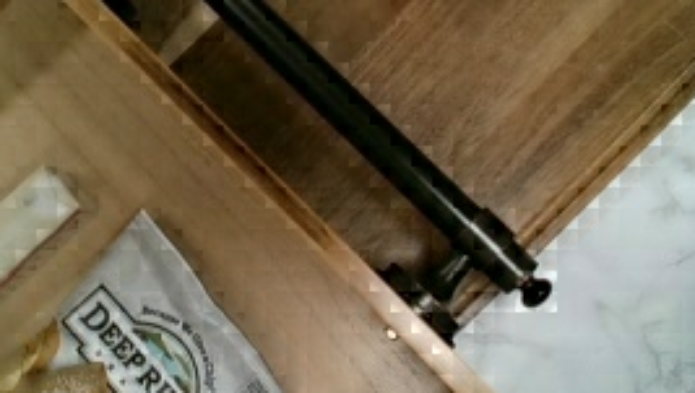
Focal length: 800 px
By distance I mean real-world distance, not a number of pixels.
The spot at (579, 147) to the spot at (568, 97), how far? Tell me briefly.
About 1.1 inches apart.

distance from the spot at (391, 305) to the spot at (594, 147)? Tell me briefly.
Around 6.8 inches, point to point.

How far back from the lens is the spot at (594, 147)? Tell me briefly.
Somewhere near 17.7 inches.

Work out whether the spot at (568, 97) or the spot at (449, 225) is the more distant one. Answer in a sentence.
The spot at (568, 97) is deeper.

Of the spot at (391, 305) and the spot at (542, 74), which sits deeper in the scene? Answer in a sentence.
It's the spot at (542, 74).

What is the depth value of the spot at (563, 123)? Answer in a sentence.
I'd estimate 17.8 inches.

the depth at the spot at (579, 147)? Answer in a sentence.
The camera is 17.7 inches from the spot at (579, 147).

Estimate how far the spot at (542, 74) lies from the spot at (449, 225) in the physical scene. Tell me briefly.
Looks like 5.0 inches.

